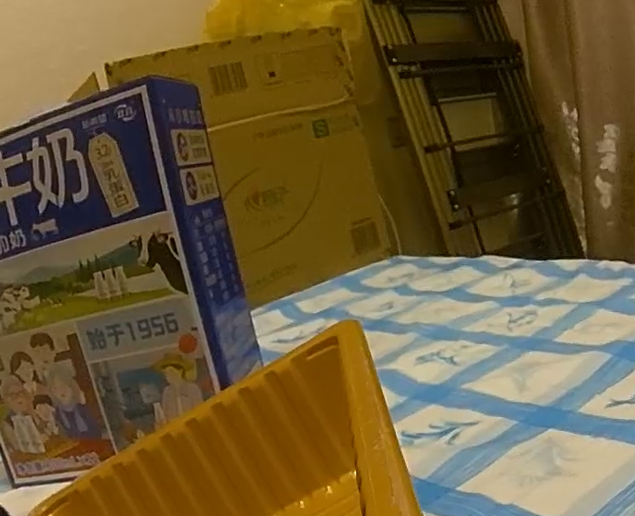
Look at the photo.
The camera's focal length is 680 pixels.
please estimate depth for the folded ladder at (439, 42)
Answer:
The depth is 163 centimetres.
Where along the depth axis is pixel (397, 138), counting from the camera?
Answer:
Somewhere near 155 centimetres.
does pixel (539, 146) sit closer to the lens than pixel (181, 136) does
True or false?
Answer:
false
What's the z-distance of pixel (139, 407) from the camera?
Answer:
Roughly 48 centimetres.
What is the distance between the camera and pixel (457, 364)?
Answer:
Roughly 56 centimetres.
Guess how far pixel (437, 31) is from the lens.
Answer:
Estimated at 168 centimetres.
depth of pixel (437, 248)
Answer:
Estimated at 159 centimetres.
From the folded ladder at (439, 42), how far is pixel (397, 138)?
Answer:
About 30 centimetres.
